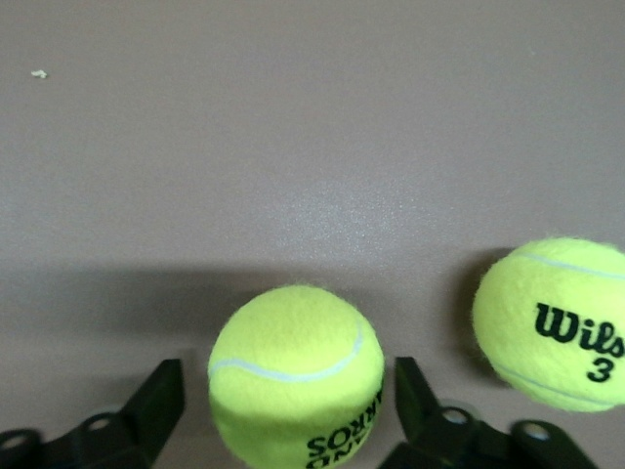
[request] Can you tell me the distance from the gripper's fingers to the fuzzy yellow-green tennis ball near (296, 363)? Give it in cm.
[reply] 5.0 centimeters
